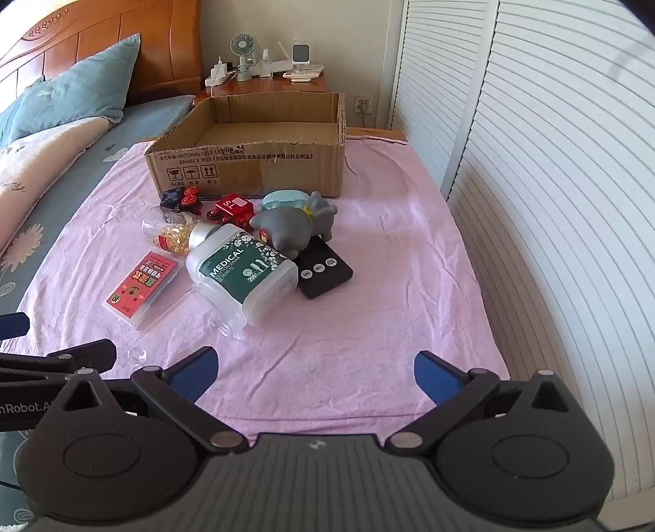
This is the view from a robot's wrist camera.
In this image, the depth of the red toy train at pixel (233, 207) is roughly 32.1 centimeters.
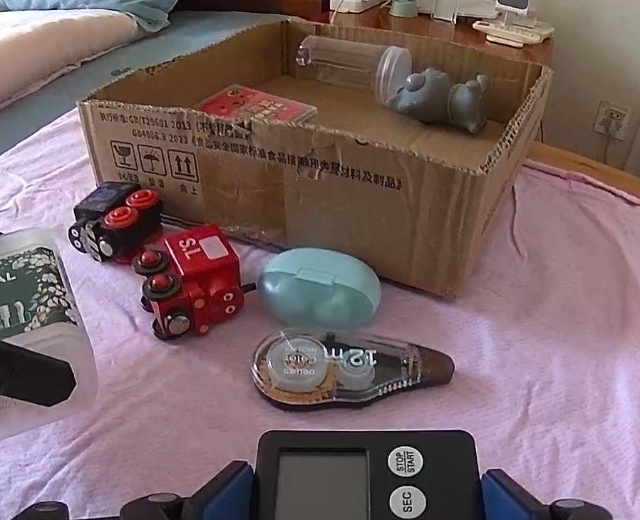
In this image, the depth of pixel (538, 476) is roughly 18.8 centimeters.
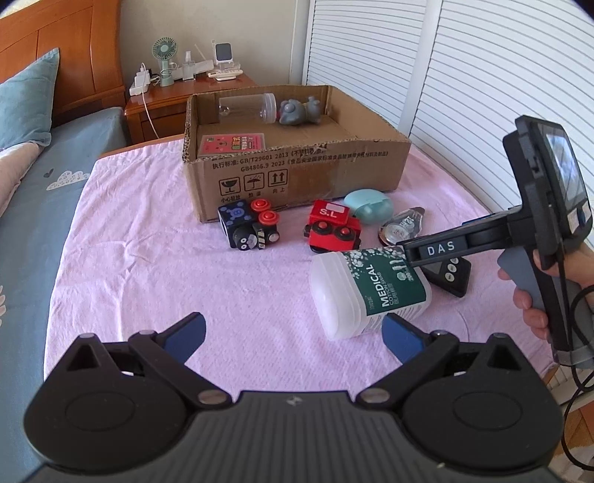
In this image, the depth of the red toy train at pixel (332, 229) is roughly 25.2 centimeters.
